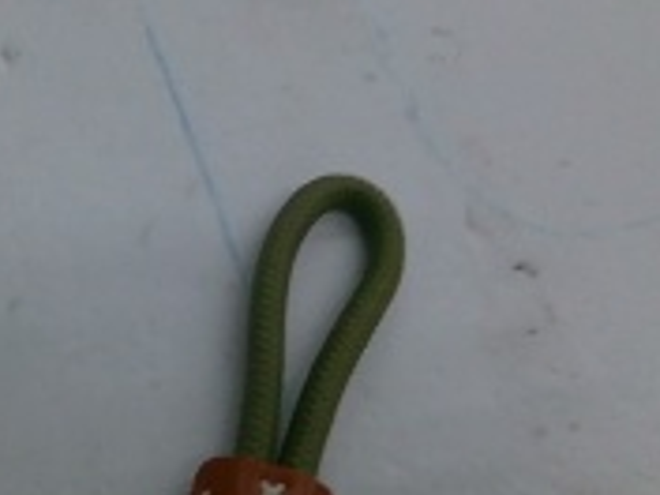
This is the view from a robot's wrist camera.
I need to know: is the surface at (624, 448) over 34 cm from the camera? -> no
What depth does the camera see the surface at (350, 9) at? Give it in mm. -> 208 mm
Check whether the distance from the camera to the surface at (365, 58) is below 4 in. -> no
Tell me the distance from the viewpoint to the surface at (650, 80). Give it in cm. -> 22.4 cm
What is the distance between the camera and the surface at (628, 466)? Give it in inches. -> 6.6 in
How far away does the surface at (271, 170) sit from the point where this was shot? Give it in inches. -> 7.0 in
